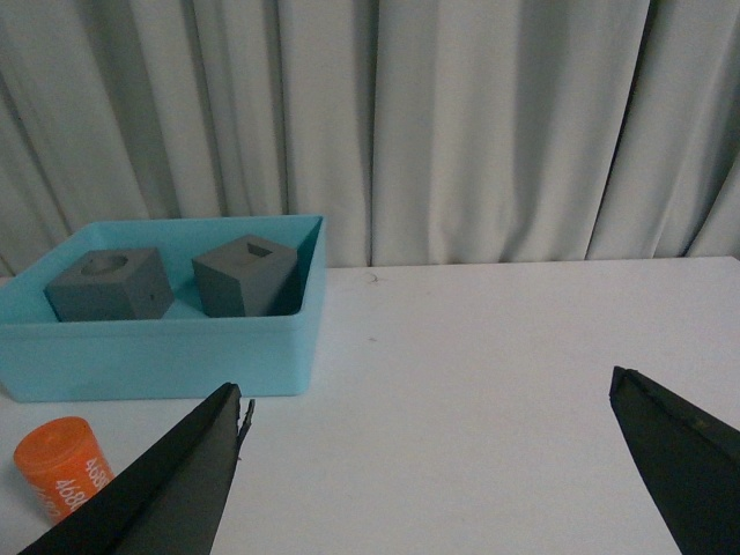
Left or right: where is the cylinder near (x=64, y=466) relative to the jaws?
left
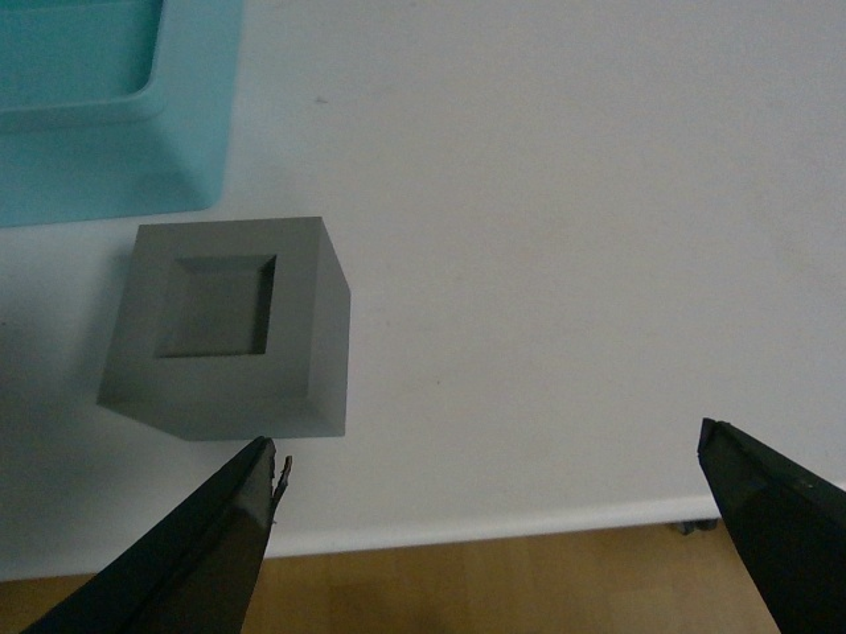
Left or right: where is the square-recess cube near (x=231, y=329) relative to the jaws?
left
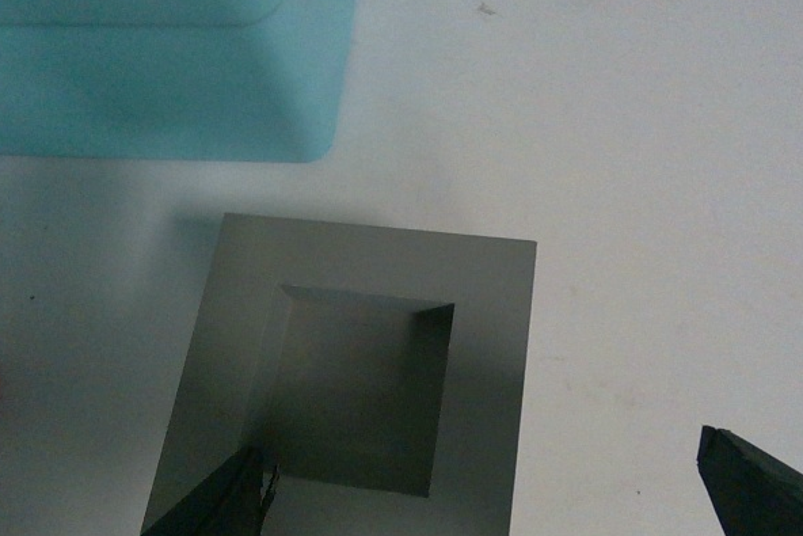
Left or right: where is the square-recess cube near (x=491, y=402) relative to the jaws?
right
